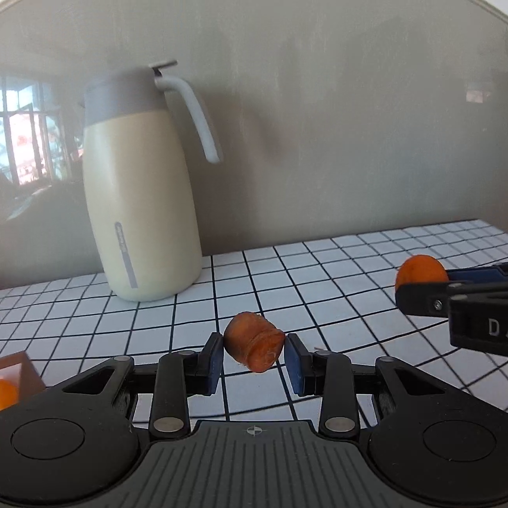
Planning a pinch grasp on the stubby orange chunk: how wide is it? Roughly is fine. 32 millimeters
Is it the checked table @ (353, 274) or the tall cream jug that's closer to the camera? the tall cream jug
